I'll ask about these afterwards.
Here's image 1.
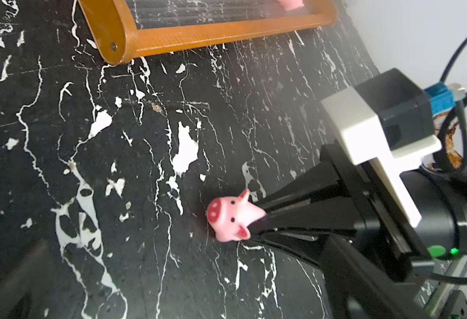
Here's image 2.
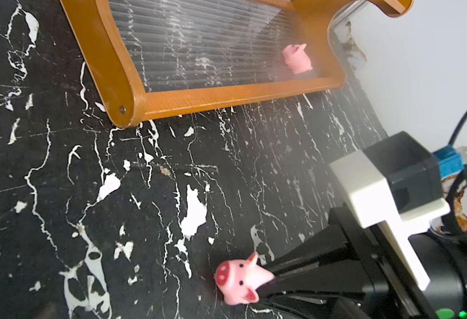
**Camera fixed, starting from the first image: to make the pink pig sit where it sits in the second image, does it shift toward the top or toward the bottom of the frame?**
toward the bottom

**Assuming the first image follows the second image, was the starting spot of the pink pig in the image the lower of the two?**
yes

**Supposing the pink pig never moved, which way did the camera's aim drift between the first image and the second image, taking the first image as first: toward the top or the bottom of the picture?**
the top

